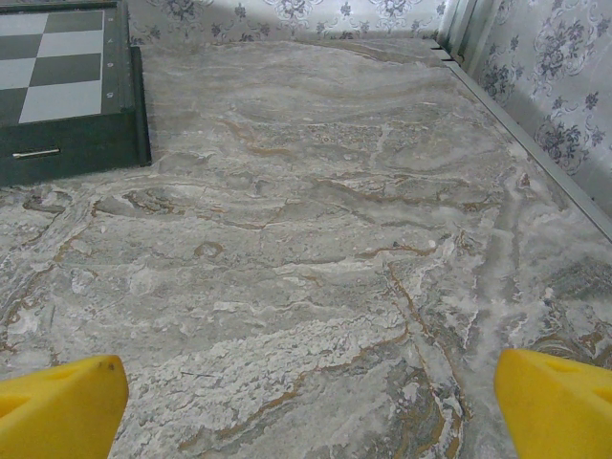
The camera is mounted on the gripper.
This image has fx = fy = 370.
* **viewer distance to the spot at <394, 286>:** 19.2 centimetres.
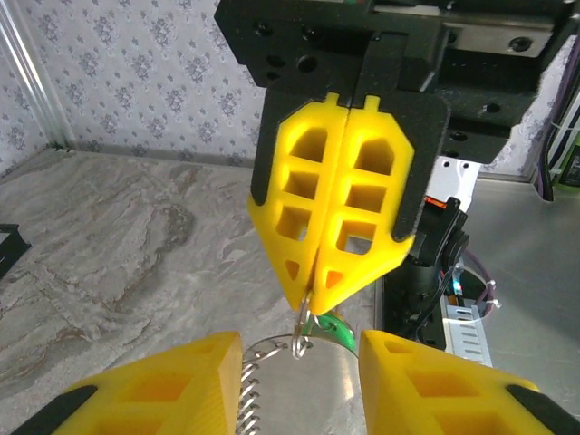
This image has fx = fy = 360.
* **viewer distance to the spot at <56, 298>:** 45.8 centimetres.
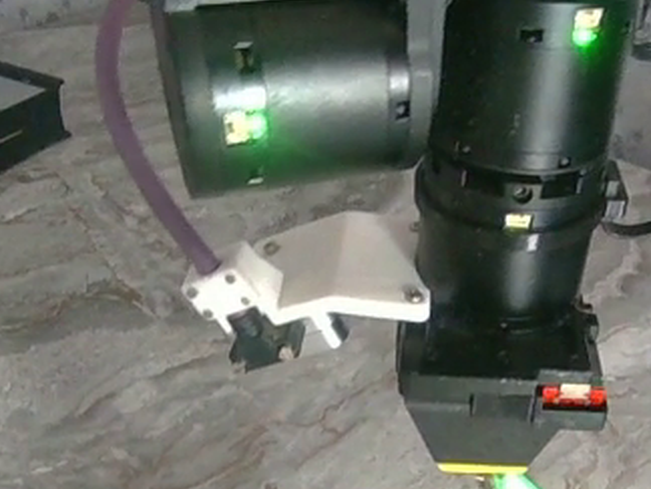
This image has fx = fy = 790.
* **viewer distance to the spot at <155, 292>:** 46.6 centimetres.
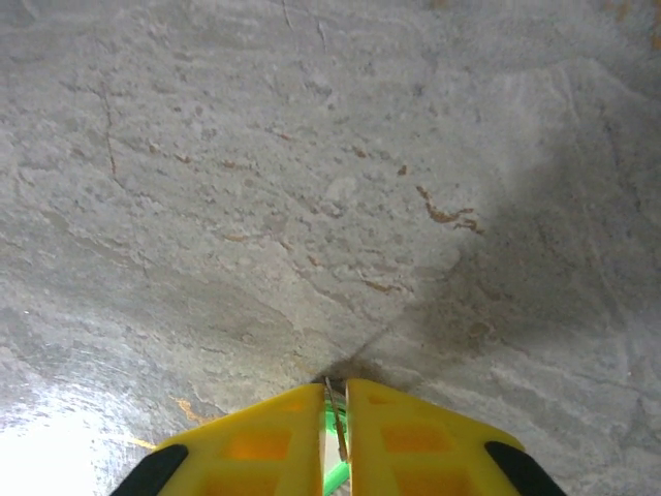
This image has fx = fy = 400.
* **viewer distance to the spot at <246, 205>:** 9.1 centimetres.
